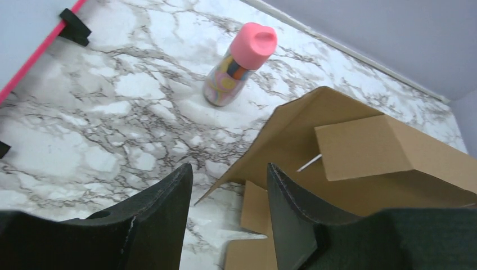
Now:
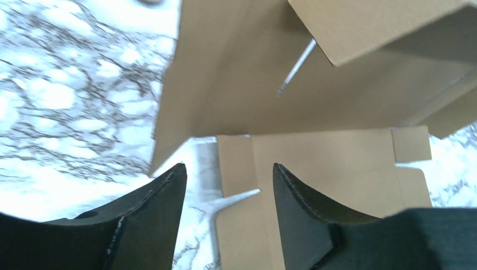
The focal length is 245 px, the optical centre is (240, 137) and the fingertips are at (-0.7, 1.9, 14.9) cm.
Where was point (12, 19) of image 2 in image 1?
[133, 109]
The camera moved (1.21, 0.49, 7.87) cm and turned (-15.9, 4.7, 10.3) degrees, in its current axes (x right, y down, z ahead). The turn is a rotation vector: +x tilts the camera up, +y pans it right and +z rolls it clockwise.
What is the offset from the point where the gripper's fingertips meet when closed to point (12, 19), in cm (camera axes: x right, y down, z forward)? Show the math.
In image 1: (133, 109)
Lens distortion: small
With the camera's turn undone = (133, 109) rotated by (15.9, -4.7, -10.3) degrees = (90, 58)
Parallax in x = 90 − 12 = 78 px
Pixels from centre = 90 − 240 = -150 px
Depth = (focal length × move right − pixels from centre × move ahead) ÷ parallax = (245 × 1.21 − (-150) × 7.87) ÷ 78 = (296.45 − (-1180.5)) ÷ 78 = 1476.95 ÷ 78 = 18.9 cm
Right of the camera ≈ -17.8 cm
Down from the camera ≈ -9.2 cm
From the fingertips = (right, down, depth) − fingertips = (-17.8, -9.2, 18.9) − (-0.7, 1.9, 14.9) = (-17.1, -11.1, 4.0) cm
Between the fingers? no
